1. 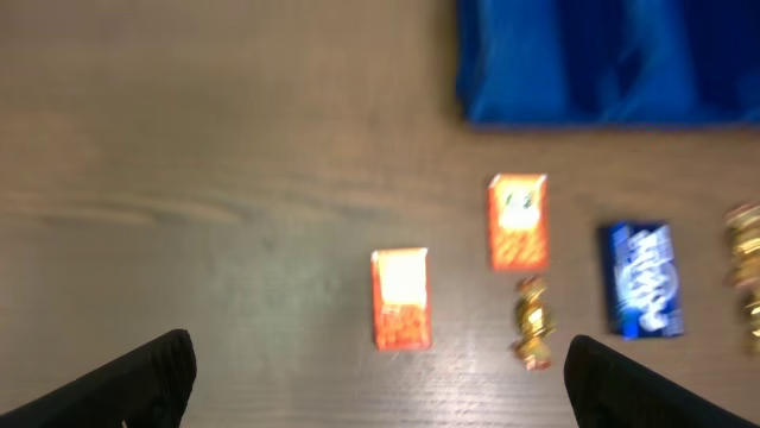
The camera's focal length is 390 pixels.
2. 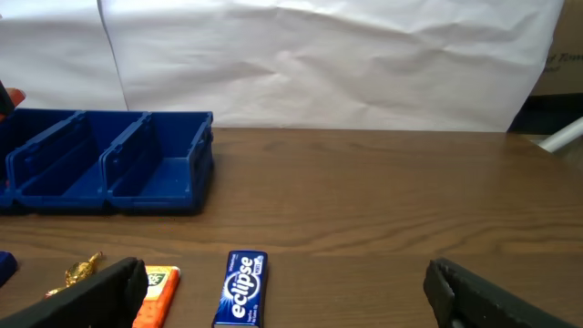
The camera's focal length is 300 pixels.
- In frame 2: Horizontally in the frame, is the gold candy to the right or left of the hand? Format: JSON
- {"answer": "left"}
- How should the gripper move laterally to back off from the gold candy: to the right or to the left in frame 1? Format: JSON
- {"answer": "left"}
